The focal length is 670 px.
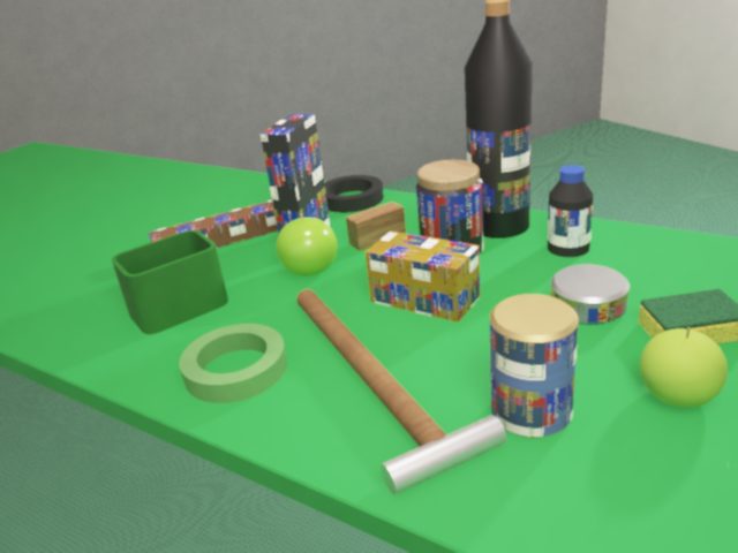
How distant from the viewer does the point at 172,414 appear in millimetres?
675

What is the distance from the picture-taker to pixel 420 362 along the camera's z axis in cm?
71.0

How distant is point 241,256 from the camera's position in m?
0.983

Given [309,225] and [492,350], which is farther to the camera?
[309,225]

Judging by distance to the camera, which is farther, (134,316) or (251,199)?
(251,199)

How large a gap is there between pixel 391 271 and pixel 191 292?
0.819ft

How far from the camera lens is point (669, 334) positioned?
1.970 ft

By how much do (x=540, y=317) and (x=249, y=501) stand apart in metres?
1.406

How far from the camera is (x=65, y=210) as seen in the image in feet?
4.042

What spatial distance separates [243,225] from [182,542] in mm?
1029

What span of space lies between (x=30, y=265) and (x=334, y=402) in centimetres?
62.7

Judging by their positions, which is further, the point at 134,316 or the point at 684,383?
the point at 134,316

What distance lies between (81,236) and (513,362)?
82.9cm

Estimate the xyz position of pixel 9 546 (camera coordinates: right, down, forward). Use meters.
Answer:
(-0.925, 0.696, 1.715)

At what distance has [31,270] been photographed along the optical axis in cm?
101.5

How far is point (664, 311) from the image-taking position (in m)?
0.693

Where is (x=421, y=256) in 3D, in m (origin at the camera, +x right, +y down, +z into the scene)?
(0.061, -0.023, 0.769)

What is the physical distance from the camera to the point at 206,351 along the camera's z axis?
74.1 centimetres

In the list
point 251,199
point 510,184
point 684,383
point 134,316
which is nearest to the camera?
point 684,383

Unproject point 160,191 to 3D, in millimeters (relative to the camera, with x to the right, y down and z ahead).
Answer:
(-396, -161, 1268)

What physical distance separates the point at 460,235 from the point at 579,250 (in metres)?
0.158

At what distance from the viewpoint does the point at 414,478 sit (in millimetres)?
545

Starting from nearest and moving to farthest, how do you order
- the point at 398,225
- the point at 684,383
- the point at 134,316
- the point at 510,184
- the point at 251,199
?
the point at 684,383
the point at 134,316
the point at 510,184
the point at 398,225
the point at 251,199
